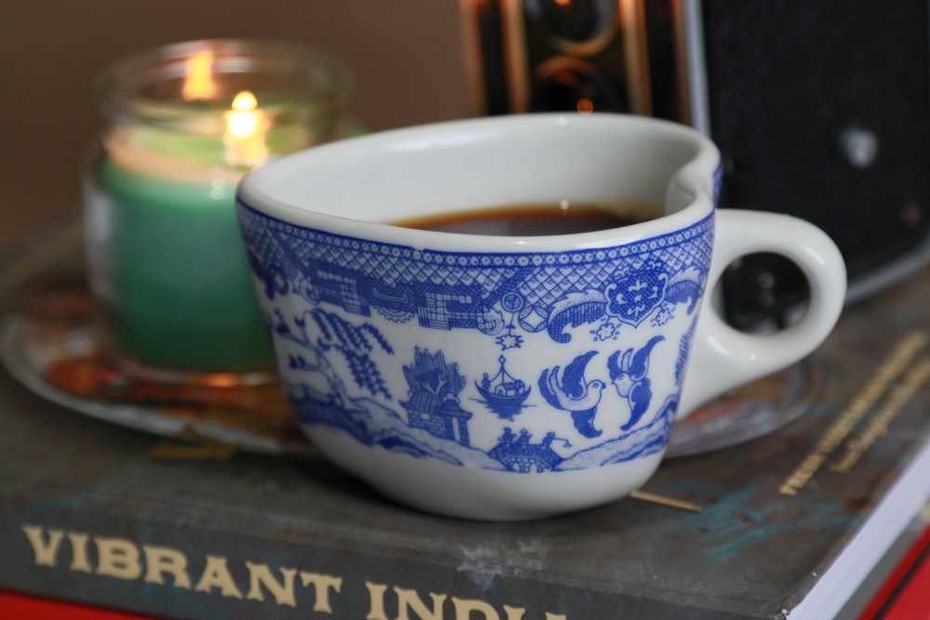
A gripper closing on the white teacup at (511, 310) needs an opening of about 3.0 inches.
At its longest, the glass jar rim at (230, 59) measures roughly 2.3 inches.
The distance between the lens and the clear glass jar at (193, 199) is 17.0 inches.
